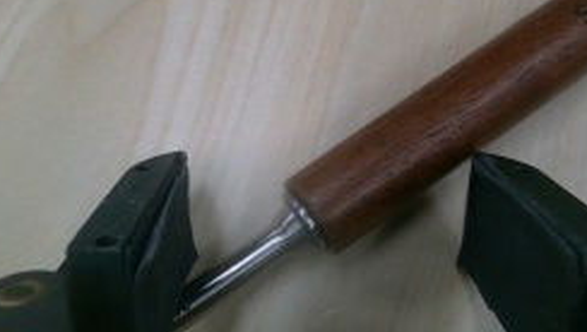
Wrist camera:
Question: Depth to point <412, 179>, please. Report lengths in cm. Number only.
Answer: 10.2

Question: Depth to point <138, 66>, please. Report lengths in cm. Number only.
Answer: 12.2

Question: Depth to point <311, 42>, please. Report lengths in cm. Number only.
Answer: 12.4

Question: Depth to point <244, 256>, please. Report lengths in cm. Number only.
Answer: 10.6

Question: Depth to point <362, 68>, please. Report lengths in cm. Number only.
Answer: 12.3

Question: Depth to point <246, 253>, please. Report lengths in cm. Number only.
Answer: 10.6

